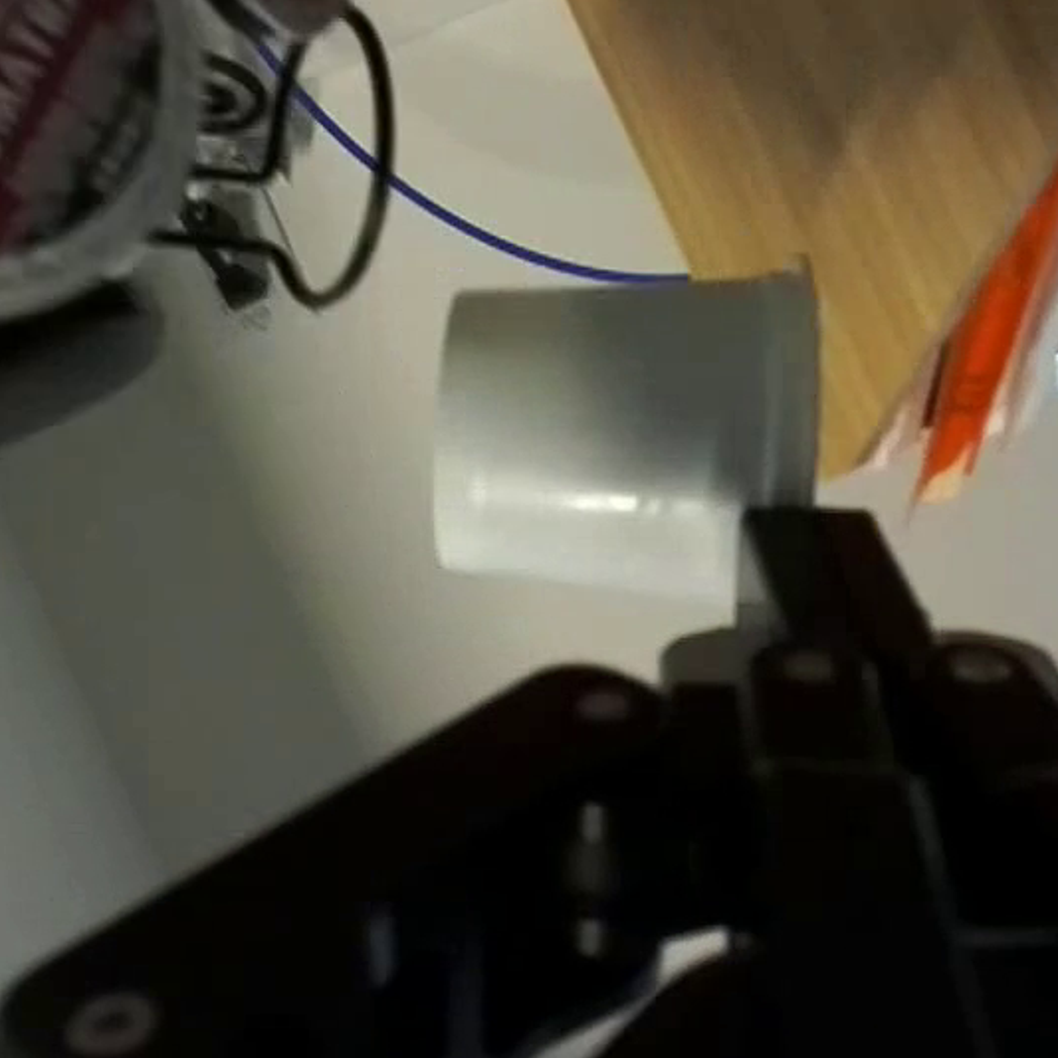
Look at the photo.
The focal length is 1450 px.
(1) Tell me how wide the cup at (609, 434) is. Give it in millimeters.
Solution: 48 mm or so.
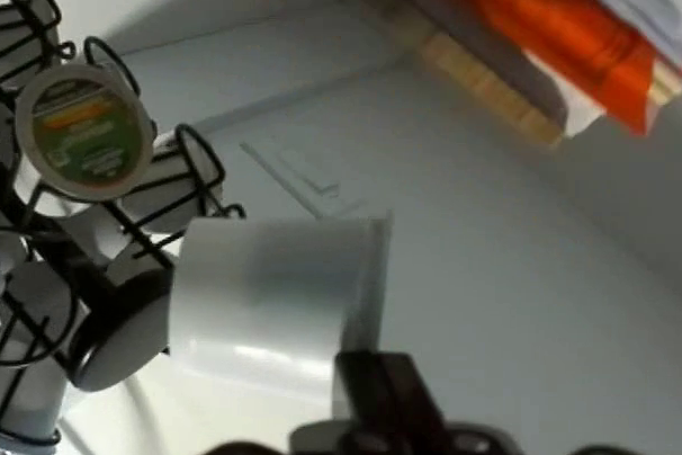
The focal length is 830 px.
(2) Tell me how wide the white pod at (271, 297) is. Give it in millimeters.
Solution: 47 mm or so.
